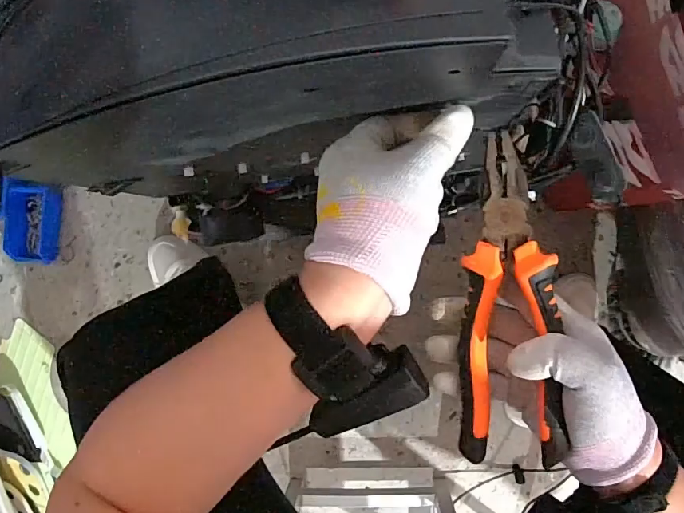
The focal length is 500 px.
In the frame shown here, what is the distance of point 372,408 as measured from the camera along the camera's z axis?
0.271 metres

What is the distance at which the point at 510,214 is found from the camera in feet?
0.893

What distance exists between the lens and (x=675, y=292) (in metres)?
0.572

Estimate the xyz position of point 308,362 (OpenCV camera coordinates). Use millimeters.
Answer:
(-17, 51, 235)

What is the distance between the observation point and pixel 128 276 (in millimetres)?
814

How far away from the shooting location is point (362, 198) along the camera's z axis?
237mm

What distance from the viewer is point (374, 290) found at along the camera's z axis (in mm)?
236

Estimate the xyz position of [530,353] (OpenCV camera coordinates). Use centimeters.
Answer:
(9.9, 5.1, 24.4)

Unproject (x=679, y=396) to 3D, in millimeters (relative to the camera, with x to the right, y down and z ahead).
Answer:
(344, 140, 406)

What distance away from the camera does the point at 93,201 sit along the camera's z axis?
0.818m

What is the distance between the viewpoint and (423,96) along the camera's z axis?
0.262 m

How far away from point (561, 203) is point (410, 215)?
0.636m

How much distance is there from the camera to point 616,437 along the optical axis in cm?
22.3
